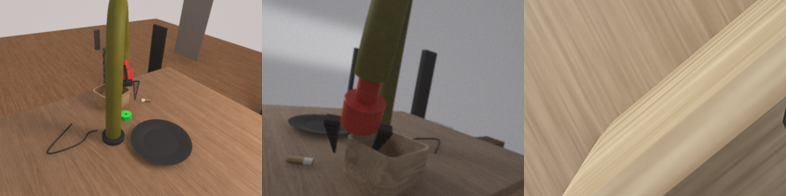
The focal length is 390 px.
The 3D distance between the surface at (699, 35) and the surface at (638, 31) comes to 0.019m.
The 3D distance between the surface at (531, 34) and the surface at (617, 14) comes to 0.028m.
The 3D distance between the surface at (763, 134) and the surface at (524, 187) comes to 0.075m.
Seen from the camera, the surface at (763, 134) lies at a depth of 0.118m.
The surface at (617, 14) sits 0.117m from the camera.
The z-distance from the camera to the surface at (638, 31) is 0.118m.
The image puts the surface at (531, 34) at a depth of 0.118m.
